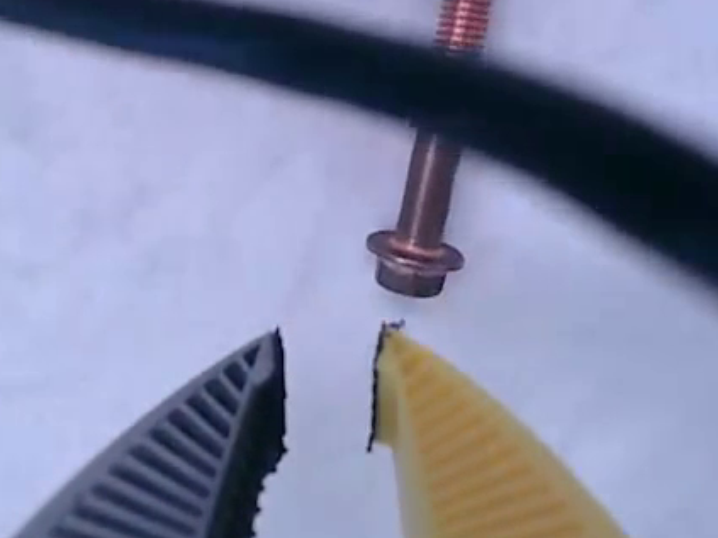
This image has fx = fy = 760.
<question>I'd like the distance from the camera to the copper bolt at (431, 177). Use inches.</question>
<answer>6.2</answer>
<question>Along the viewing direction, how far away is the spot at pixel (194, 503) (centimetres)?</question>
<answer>9.2</answer>
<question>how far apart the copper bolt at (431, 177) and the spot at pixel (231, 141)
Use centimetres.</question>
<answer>4.2</answer>
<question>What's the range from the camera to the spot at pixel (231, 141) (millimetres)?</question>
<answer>157</answer>
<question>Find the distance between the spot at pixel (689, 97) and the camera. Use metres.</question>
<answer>0.160</answer>
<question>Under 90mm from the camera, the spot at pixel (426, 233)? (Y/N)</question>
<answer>N</answer>
